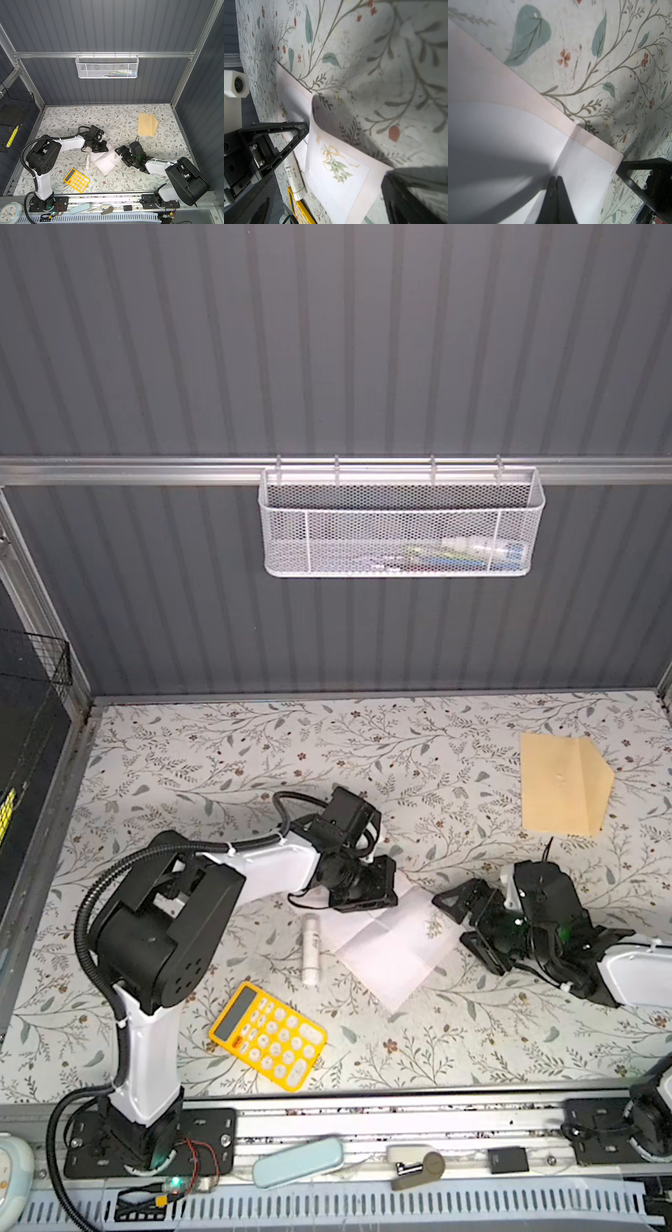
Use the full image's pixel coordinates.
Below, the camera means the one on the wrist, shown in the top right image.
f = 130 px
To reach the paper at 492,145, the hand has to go left.
